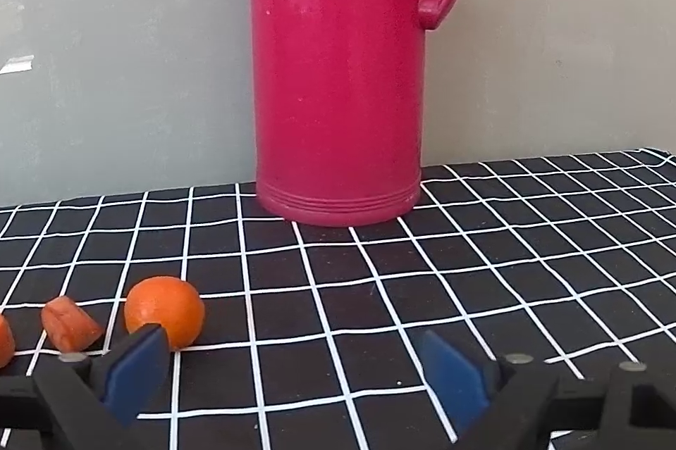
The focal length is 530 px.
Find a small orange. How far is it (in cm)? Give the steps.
Position in the image: (158, 301)
Edges: (128, 294), (202, 324)
Span in the image = √((202 − 128)² + (324 − 294)²) = 80 px
Real span ≈ 3.9 cm
Depth = focal length × real span ÷ span in the image = 530 × 3.9 ÷ 80 = 25.8 cm
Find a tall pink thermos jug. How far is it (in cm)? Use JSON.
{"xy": [342, 8], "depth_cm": 32.7}
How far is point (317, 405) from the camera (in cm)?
22.0
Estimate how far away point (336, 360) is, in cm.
24.8
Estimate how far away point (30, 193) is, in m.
0.457
